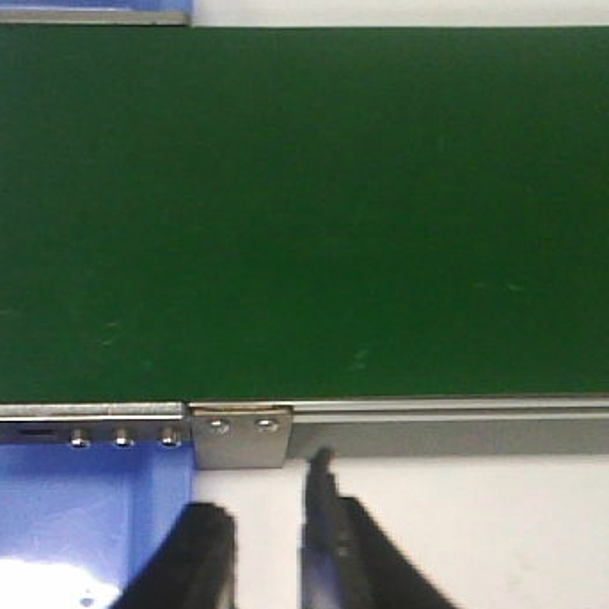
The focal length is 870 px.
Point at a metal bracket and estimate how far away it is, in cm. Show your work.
Position in the image: (235, 434)
Edge pixels: (192, 435), (288, 435)
Size in pixels = 288 - 192 = 96 px
Actual size ≈ 3.2 cm
Depth = focal length · actual size / size in pixels = 870 · 3.2 / 96 = 29.0 cm
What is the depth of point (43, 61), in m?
0.321
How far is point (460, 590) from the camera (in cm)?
32.9
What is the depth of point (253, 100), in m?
0.319
